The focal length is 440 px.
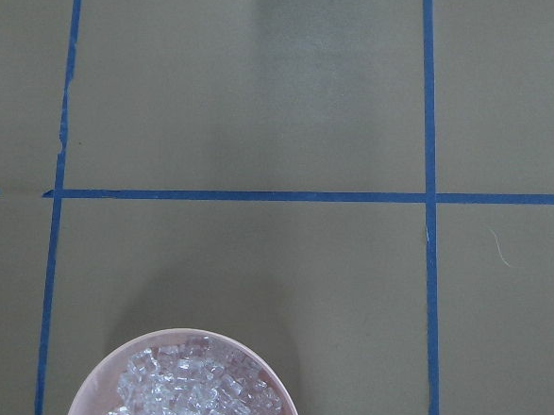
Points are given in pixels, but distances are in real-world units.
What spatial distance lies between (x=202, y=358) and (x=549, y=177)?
0.388 meters

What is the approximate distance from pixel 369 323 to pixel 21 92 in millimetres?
471

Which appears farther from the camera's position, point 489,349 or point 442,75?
point 442,75

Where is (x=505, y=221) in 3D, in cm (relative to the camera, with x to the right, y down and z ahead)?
(23.1, 1.4, 44.6)

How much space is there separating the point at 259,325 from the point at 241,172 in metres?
0.164

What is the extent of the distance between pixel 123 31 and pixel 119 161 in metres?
0.155

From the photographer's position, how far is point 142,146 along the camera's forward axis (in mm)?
485

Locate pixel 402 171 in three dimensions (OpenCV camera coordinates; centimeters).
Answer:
(13.2, -3.8, 46.0)

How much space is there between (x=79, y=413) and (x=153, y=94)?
32.8 cm

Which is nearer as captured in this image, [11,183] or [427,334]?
[427,334]

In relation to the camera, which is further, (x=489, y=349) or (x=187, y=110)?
(x=187, y=110)

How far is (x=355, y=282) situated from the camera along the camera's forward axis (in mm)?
450

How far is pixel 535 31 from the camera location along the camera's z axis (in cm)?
46.7

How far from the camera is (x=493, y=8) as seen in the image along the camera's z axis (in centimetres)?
47.4

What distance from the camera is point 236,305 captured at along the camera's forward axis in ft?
1.496

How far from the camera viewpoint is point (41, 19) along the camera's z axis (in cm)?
51.4

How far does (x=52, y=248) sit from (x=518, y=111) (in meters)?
0.522

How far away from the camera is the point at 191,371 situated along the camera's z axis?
400 mm

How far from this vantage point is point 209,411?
399 mm

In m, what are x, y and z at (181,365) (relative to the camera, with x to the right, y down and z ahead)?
(-0.088, 0.146, 0.401)

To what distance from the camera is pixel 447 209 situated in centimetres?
45.2

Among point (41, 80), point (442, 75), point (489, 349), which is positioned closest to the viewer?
point (489, 349)

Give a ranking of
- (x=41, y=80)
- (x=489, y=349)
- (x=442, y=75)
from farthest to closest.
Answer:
(x=41, y=80), (x=442, y=75), (x=489, y=349)
